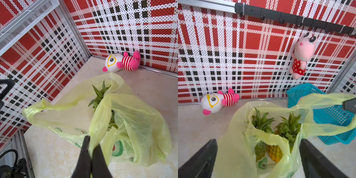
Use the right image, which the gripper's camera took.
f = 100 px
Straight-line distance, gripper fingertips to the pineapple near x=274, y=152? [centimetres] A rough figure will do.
Something like 33 centimetres.
